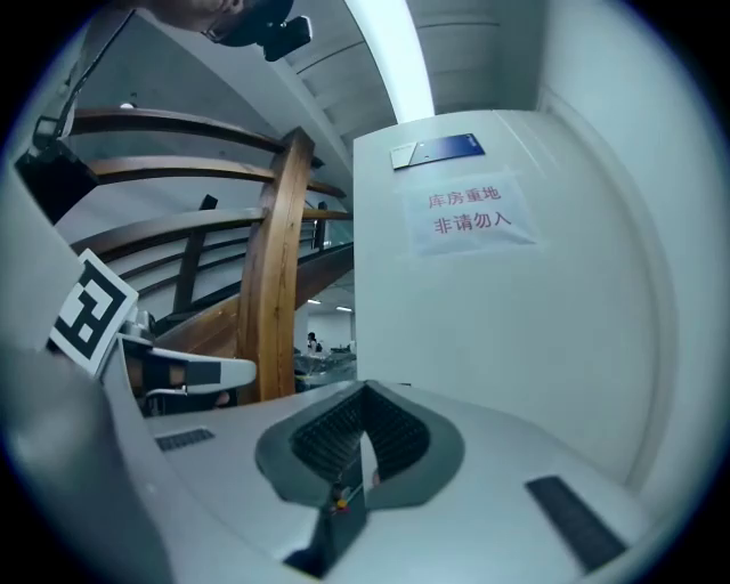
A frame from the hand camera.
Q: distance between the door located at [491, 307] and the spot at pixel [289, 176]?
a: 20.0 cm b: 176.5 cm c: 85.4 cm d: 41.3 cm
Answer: c
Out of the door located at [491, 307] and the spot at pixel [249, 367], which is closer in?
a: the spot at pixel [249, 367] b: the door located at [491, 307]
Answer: a
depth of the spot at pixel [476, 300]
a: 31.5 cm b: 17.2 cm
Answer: a
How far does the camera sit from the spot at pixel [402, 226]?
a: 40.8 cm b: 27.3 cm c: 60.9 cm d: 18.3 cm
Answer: a
